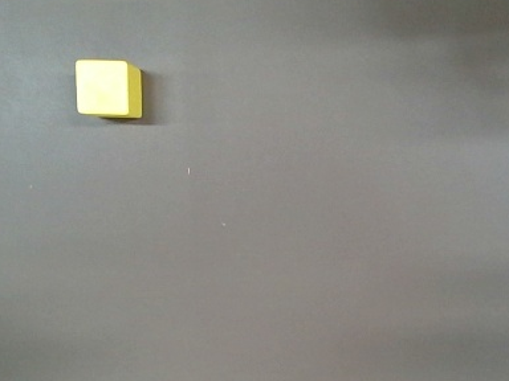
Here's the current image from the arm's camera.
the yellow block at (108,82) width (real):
2.4 inches
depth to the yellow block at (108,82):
19.1 inches
